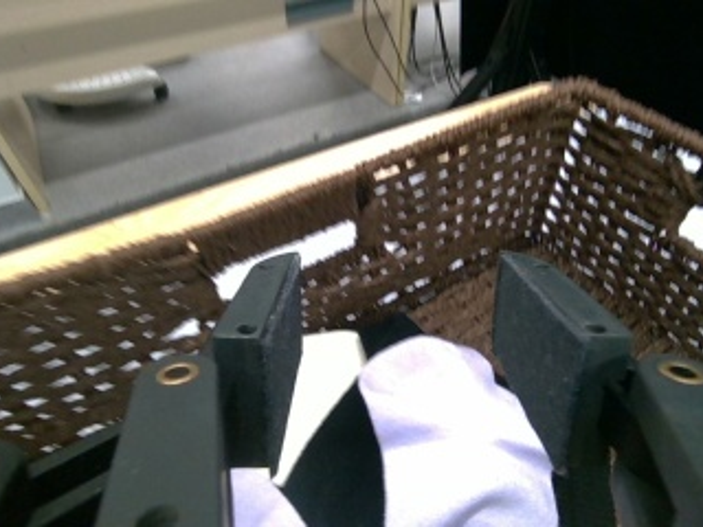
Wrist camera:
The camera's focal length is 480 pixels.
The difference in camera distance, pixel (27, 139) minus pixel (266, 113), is -0.25 m.
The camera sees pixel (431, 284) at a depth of 0.31 m.
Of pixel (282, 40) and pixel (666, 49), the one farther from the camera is pixel (282, 40).
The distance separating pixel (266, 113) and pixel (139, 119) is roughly 0.45 m.
